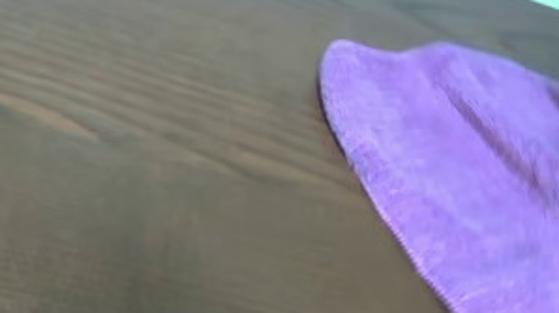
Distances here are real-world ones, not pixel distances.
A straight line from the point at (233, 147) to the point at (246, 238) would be 0.063 m long.
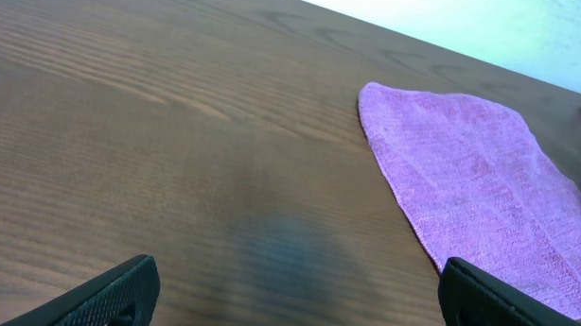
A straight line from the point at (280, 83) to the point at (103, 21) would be 0.214 m long.
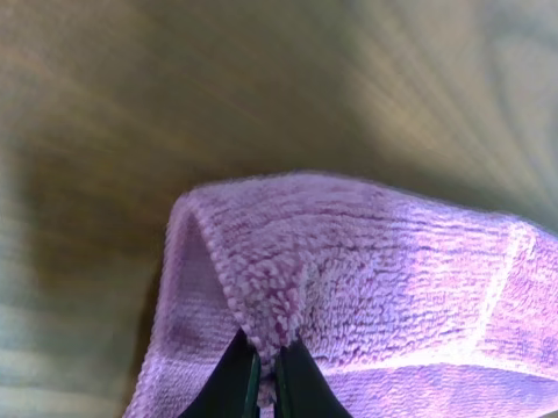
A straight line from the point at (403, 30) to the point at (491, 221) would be 0.090 m long.
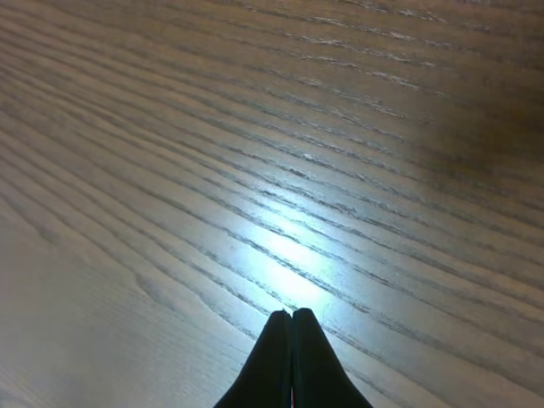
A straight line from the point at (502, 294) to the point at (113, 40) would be 0.184 m long.
